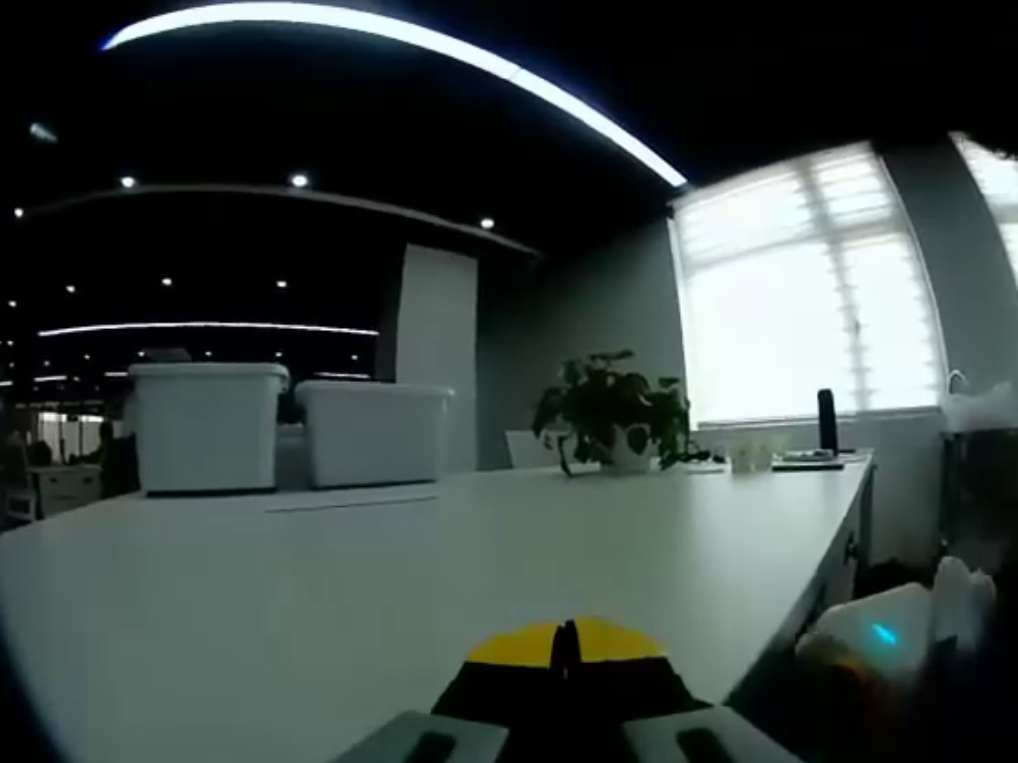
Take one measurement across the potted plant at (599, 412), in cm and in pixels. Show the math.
True span ≈ 38.2 cm
Edges: (534, 416), (686, 408)
Apparent span = √((686 − 534)² + (416 − 408)²) = 152 px
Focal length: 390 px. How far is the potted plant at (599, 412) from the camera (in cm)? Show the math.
Depth = focal length × true span / apparent span = 390 × 38.2 / 152 = 98.0 cm
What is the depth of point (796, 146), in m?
1.73
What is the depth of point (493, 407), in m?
4.29
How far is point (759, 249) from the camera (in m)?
2.10
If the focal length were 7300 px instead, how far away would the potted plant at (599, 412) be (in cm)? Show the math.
Depth = focal length × true span / apparent span = 7300 × 38.2 / 152 = 1834.6 cm
